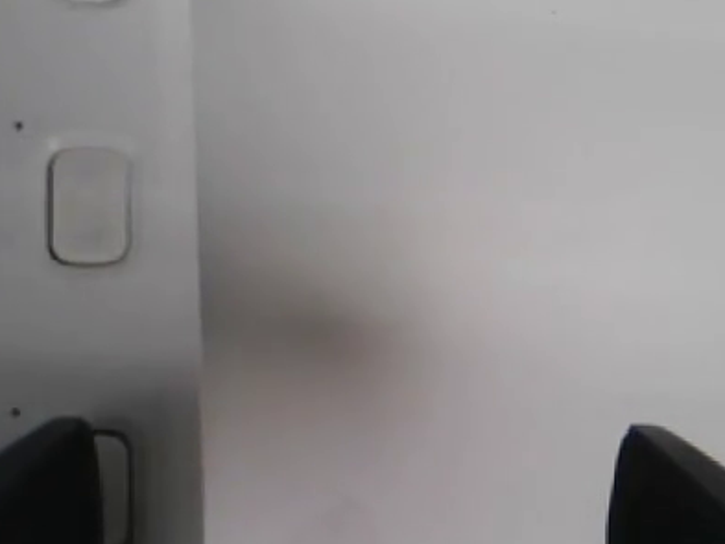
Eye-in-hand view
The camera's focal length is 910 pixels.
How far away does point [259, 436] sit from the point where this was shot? 0.163 m
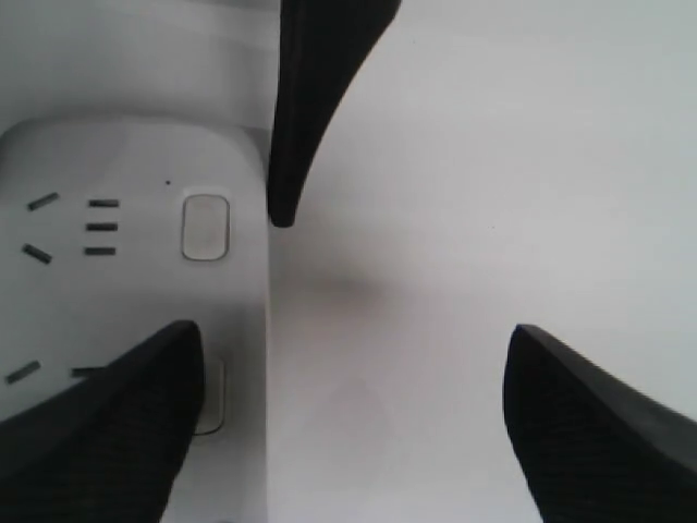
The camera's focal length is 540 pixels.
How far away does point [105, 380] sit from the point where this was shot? 0.088 m
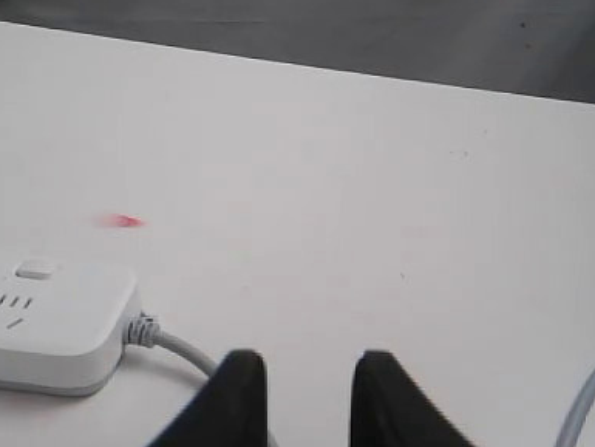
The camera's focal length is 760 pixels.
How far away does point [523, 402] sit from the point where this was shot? 0.366 m
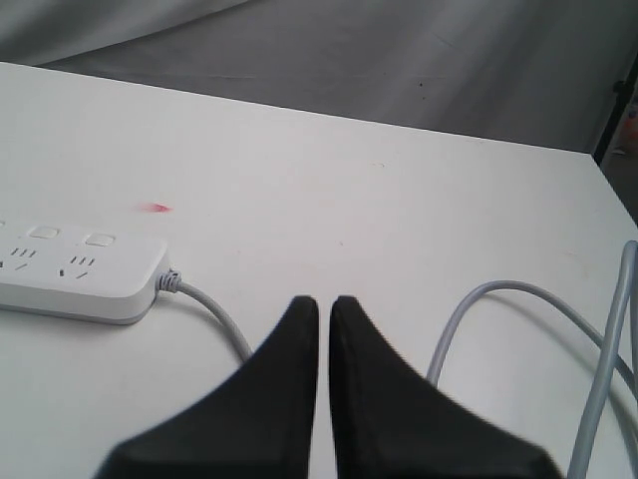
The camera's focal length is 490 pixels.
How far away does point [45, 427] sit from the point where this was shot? 0.278 m
